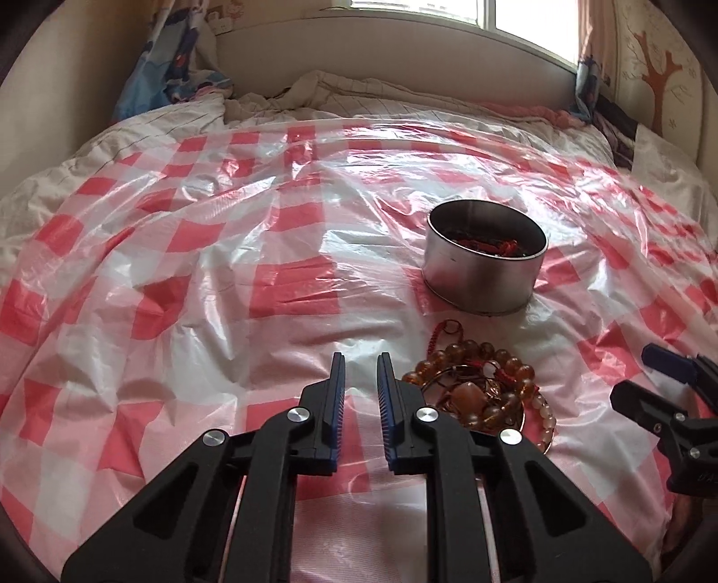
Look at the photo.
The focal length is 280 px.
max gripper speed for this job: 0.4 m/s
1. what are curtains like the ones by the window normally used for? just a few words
blocking light and giving privacy
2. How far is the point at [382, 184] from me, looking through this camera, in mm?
330 mm
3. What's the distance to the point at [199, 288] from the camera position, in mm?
176 mm
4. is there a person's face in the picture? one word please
no
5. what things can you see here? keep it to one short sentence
there's a round metal tin, some beaded jewelry, a checkered plastic sheet, black gripper jaws, curtains and a window.
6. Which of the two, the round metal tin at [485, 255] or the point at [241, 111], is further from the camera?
the point at [241, 111]
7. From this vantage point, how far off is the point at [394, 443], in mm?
70 mm
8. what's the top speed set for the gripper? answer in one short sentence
the gripper's top speed is set to 0.4 m/s.
